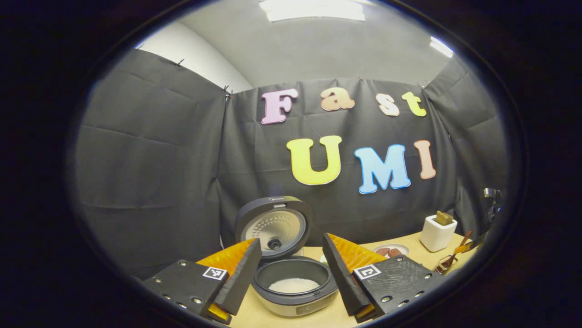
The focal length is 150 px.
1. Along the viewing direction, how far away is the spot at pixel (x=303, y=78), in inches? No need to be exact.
102 in
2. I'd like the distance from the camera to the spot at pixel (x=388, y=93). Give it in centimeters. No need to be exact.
88 cm
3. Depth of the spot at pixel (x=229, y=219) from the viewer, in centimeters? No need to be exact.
90 cm
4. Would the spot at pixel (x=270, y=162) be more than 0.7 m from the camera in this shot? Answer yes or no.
yes
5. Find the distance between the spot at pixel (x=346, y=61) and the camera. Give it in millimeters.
1861 mm
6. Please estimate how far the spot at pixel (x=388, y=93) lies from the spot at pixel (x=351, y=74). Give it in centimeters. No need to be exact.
195 cm
